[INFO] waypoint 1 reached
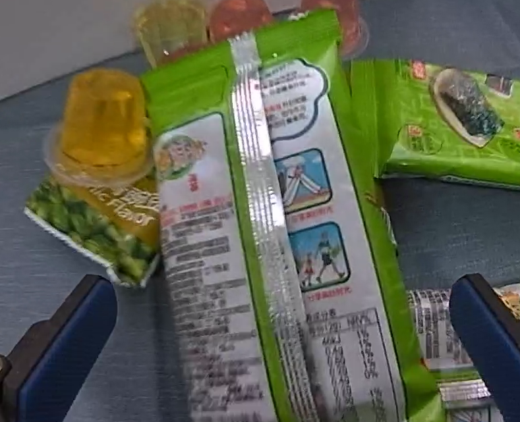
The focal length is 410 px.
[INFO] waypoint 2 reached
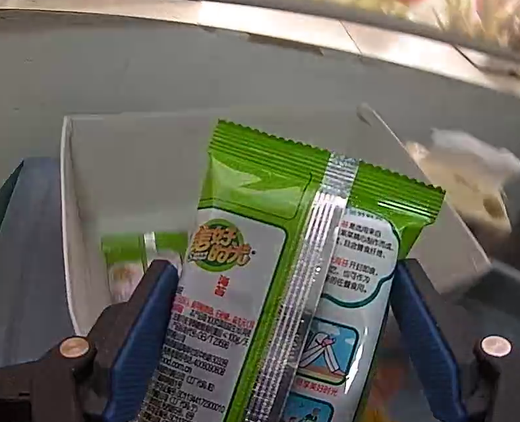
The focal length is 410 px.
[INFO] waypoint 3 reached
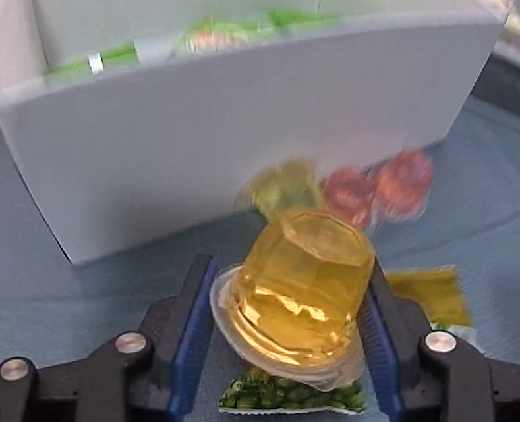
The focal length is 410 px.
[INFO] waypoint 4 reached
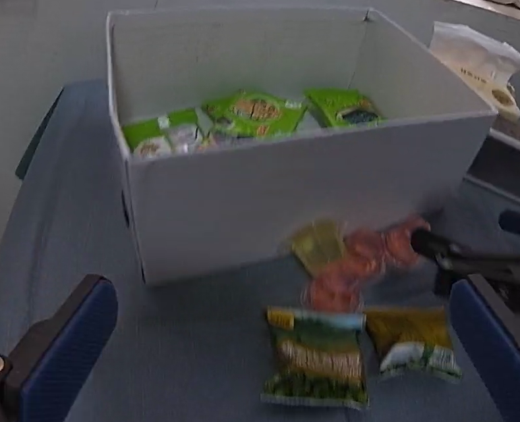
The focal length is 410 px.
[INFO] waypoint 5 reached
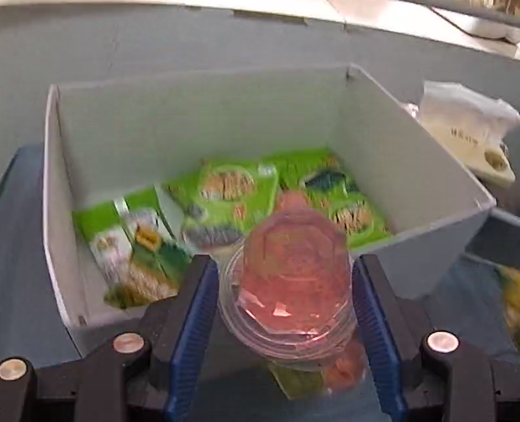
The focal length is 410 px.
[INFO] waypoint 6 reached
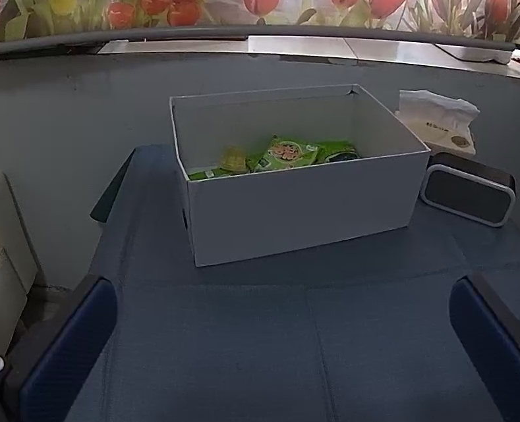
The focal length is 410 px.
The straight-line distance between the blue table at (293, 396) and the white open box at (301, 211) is twenty centimetres.
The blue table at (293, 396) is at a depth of thirty-four centimetres.
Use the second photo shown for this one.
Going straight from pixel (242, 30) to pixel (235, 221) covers thirty-six centimetres.
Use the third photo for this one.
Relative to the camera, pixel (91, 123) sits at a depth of fourteen centimetres.
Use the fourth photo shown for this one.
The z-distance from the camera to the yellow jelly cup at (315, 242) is twenty-nine centimetres.
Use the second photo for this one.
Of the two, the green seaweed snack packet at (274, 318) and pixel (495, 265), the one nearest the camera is the green seaweed snack packet at (274, 318).
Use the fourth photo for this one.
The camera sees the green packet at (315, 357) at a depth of twenty-four centimetres.
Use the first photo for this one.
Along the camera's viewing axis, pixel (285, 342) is ten centimetres out.
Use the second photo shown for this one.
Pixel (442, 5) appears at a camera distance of forty-two centimetres.
